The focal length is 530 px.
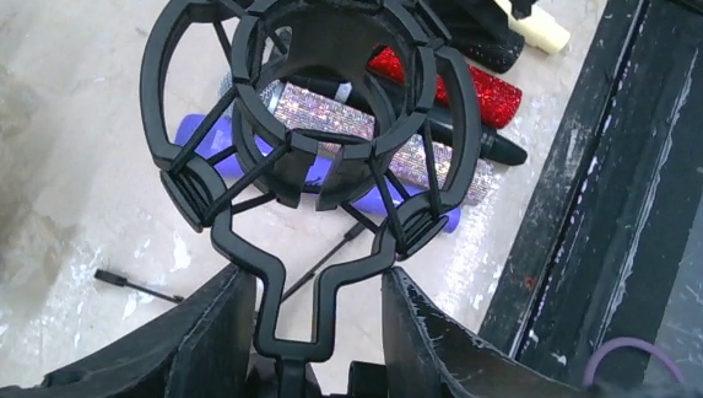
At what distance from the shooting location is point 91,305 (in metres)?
0.401

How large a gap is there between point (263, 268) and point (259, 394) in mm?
31

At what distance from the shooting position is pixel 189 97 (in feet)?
1.446

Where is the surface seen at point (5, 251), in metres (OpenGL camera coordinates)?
(-0.263, -0.040, -0.396)

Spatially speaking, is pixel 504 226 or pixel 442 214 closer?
pixel 442 214

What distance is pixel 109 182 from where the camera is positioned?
418 mm

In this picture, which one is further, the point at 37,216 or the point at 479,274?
the point at 479,274

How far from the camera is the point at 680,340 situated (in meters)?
0.473

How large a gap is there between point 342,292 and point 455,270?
0.100 meters

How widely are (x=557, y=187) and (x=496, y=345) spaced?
0.155 metres

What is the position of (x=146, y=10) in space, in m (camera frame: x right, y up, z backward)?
(-0.176, 0.162, -0.447)

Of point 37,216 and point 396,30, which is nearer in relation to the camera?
point 396,30

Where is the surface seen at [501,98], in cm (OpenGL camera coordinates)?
(12.8, 8.6, -45.3)

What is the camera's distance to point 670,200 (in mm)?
495

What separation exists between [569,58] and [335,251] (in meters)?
0.298

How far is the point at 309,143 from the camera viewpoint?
0.407 ft

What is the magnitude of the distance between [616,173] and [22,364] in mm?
522

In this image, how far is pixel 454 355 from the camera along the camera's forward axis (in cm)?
8.5

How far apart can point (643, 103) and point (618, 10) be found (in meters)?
0.101

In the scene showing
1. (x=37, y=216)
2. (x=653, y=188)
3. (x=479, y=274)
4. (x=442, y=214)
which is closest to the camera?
(x=442, y=214)

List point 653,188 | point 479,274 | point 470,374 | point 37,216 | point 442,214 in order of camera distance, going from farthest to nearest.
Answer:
point 653,188 > point 479,274 > point 37,216 > point 442,214 > point 470,374

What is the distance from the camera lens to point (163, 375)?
0.252 feet

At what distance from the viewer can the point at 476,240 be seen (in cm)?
46.5
